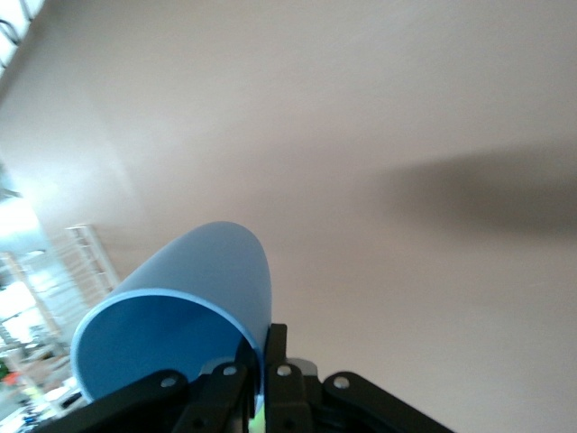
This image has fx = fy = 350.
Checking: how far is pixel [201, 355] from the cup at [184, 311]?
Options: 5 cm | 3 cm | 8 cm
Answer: 3 cm
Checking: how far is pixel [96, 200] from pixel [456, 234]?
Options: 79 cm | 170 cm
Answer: 79 cm
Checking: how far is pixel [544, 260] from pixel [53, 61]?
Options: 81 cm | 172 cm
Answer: 81 cm
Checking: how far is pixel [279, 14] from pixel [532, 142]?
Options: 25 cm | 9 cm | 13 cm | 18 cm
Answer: 25 cm
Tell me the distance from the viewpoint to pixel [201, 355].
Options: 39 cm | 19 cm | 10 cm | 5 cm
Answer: 19 cm
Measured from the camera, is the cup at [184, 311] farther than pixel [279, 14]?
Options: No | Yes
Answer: No
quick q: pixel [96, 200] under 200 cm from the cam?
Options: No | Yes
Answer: Yes
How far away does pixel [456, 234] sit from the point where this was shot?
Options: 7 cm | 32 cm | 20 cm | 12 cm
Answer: 32 cm
